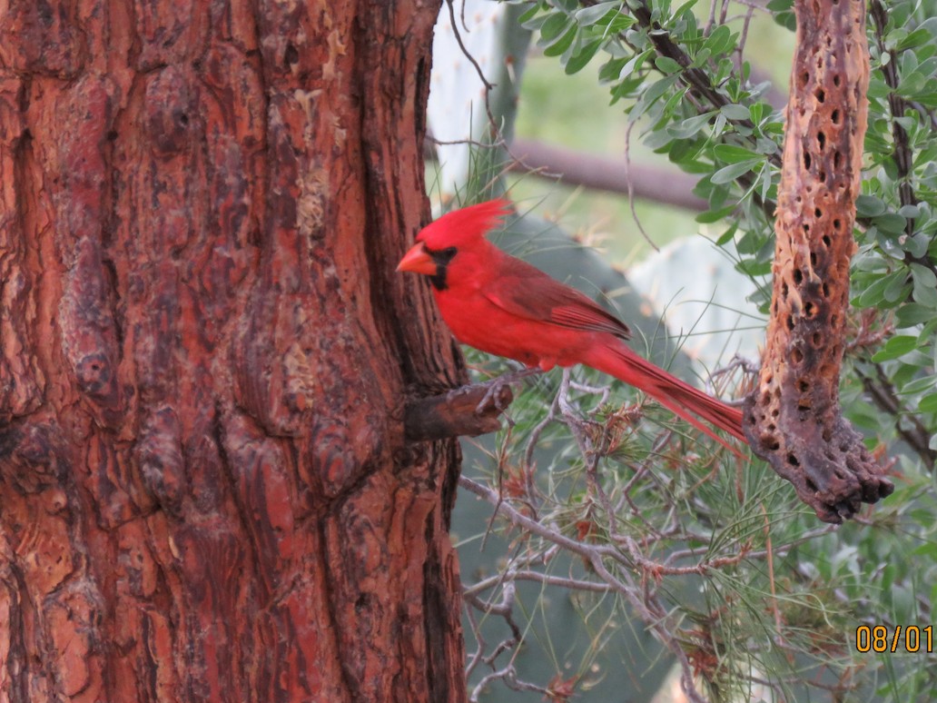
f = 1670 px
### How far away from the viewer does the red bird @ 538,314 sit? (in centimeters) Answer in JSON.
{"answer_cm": 96.2}

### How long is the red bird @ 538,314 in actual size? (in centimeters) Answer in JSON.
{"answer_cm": 21.5}

